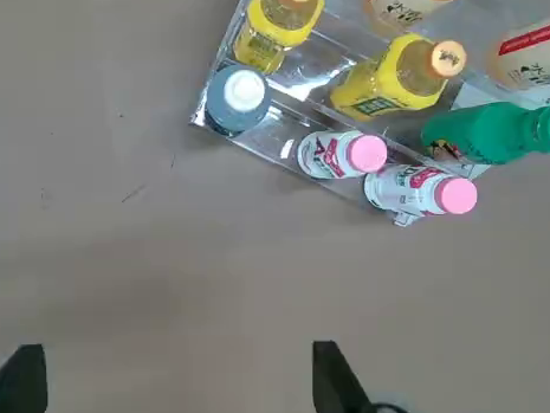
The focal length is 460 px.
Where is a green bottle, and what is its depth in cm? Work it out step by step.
Location: (495, 133)
Opposite edges: (503, 103), (503, 163)
Size in the image = 163 - 103 = 60 px
Physical size ~ 6.1 cm
Distance from the camera = focal length * physical size / size in the image = 460 * 6.1 / 60 = 46.8 cm
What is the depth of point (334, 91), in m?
0.56
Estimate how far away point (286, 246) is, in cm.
68.7
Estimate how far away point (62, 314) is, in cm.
67.9
